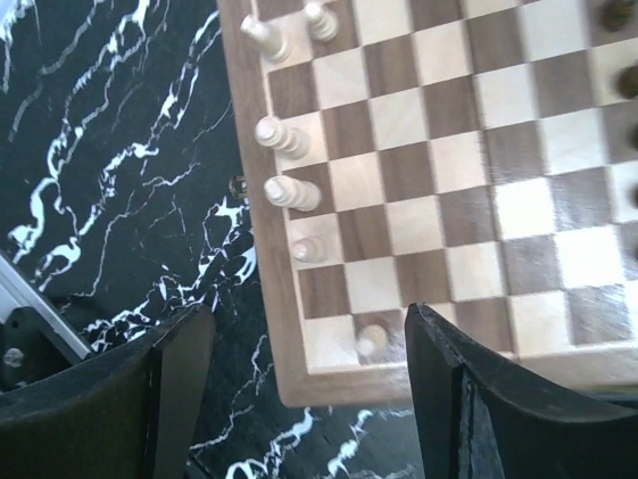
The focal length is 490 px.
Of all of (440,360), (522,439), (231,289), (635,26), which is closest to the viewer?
(522,439)

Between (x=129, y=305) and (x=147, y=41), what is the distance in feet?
0.630

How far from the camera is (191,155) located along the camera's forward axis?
0.350 meters

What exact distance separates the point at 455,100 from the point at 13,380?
380 mm

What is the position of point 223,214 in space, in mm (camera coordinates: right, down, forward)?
(-66, -17, 344)

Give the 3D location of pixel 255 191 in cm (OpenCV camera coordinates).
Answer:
(-4.0, -2.9, 31.0)

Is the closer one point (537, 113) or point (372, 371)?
point (537, 113)

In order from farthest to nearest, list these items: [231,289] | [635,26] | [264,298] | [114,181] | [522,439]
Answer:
[114,181] > [231,289] > [264,298] > [635,26] > [522,439]

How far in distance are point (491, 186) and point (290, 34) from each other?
0.150m

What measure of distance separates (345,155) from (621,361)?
187 millimetres

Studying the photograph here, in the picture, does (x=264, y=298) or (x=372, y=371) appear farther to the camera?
(x=264, y=298)

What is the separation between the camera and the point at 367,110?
11.32 inches

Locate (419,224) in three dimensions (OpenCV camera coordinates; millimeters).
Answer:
(57, -8, 280)

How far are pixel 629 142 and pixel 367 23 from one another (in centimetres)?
15.5

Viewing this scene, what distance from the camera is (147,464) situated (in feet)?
0.321

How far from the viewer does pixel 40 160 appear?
1.280 ft

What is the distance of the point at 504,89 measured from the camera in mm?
265

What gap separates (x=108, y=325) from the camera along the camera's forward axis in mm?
374

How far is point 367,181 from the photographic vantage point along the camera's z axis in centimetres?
28.8

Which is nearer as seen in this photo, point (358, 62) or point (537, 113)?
point (537, 113)

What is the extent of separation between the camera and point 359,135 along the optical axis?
0.948 ft

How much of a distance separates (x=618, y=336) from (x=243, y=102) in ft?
0.825

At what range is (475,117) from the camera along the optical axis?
0.885ft
